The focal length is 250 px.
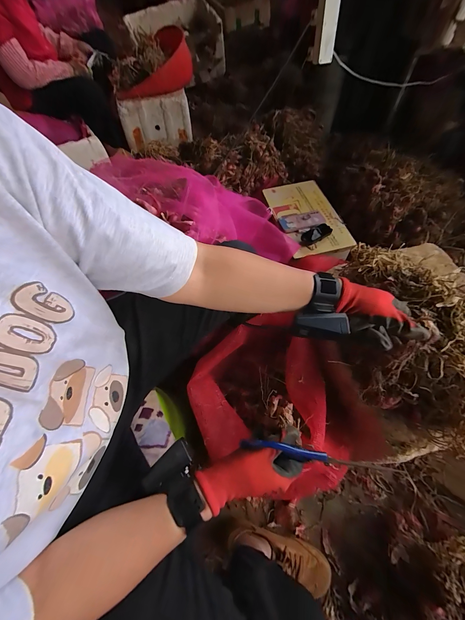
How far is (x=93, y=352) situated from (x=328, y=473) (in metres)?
0.535

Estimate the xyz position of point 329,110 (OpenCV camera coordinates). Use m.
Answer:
(0.479, -0.989, 1.245)

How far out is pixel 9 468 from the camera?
0.190m

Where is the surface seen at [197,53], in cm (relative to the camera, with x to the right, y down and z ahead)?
(-24.5, -176.7, 172.2)

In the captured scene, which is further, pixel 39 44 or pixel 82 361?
pixel 39 44

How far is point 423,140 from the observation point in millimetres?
1222

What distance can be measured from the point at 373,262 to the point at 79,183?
0.523 m

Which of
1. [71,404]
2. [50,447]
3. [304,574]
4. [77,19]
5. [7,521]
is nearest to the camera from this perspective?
[7,521]

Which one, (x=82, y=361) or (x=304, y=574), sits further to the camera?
(x=304, y=574)

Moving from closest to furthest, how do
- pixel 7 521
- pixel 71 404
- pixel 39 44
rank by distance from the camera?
pixel 7 521, pixel 71 404, pixel 39 44

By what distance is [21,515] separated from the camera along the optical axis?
0.188 metres

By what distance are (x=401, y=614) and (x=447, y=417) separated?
507 millimetres

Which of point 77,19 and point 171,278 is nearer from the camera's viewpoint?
point 171,278

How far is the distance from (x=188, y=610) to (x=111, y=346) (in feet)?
1.021

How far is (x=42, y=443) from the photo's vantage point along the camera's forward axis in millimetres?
219

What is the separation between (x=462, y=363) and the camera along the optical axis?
39.4cm

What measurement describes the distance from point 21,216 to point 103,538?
334 millimetres

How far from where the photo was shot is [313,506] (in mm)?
671

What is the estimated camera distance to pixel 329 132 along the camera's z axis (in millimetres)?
1335

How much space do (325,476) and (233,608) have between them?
1.021 feet

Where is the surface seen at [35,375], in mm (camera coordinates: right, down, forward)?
(-165, 55, 205)

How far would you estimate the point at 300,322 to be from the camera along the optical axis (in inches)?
13.10

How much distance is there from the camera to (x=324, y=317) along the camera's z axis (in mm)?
335
